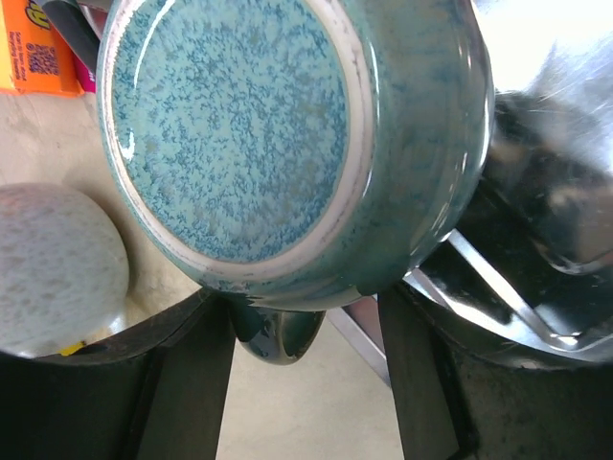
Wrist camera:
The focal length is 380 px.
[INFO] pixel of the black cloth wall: not in this picture
